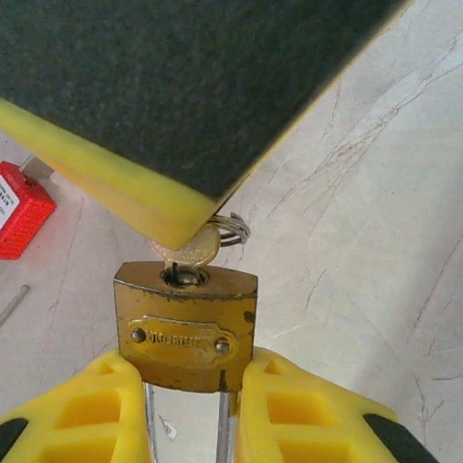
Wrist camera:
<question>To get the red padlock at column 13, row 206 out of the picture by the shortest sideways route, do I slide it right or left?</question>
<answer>left</answer>
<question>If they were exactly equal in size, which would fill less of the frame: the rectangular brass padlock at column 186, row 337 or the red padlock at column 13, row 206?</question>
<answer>the red padlock</answer>
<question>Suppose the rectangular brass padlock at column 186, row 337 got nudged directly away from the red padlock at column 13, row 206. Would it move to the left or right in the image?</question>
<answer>right</answer>
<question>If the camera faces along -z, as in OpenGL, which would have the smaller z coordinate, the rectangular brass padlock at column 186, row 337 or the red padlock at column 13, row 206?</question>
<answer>the red padlock</answer>
